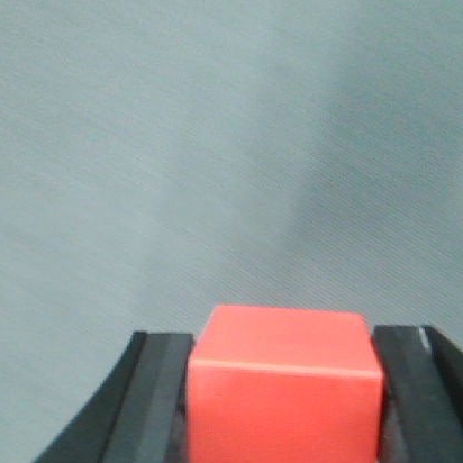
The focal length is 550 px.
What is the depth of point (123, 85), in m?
0.232
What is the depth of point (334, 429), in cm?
9.8
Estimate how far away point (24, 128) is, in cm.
22.9
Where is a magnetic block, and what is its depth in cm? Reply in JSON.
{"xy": [283, 398], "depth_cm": 9.7}
